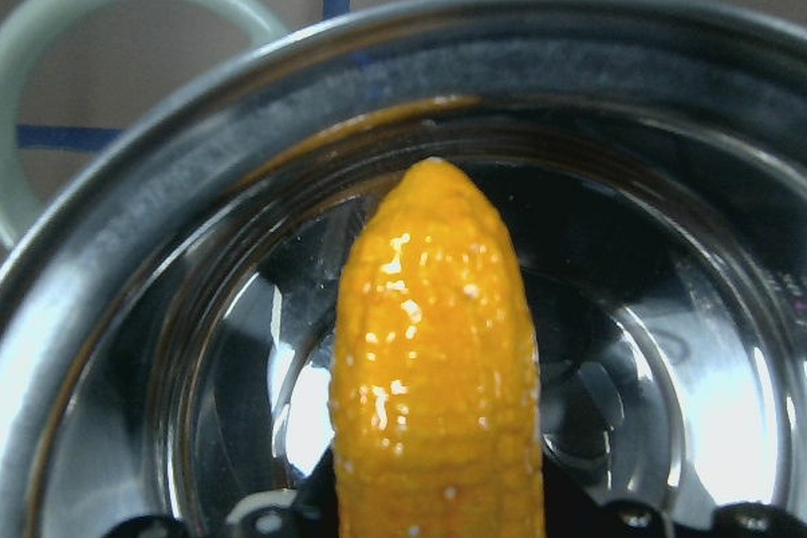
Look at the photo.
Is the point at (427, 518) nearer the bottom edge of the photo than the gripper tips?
yes

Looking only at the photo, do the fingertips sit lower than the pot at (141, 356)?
yes

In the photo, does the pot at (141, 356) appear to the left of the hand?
yes

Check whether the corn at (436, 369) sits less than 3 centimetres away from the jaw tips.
no

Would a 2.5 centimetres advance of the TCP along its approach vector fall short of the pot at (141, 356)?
no

